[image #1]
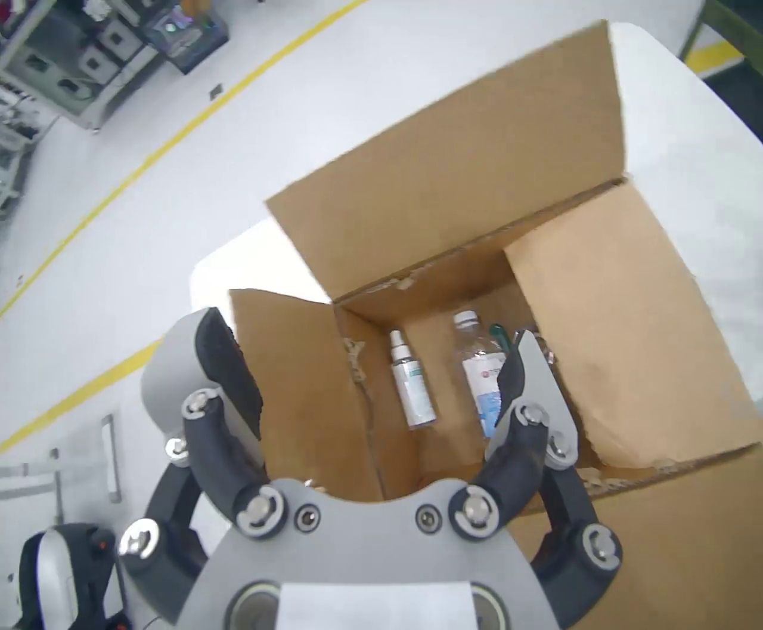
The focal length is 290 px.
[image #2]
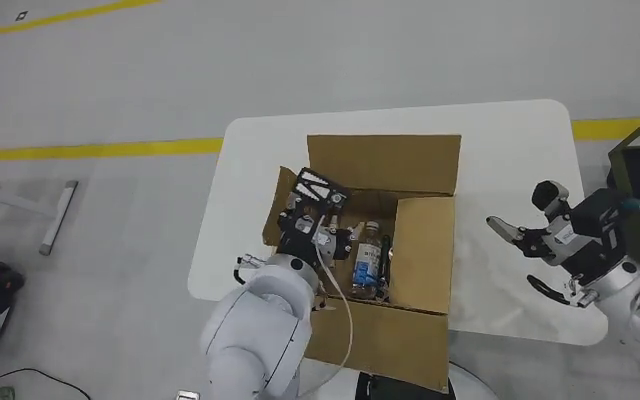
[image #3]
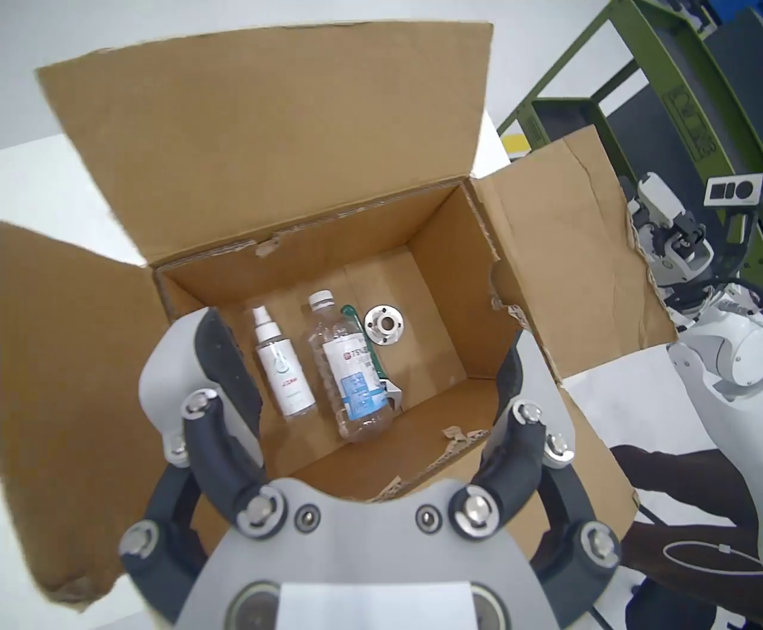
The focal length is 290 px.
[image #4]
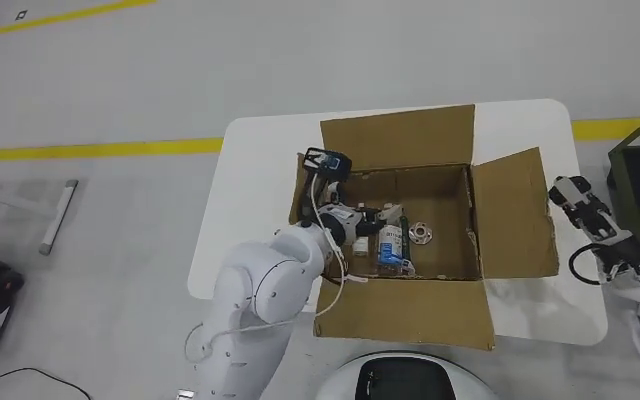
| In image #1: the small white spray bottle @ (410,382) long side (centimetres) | 14.0 |
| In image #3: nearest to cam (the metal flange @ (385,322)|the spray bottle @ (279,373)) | spray bottle |
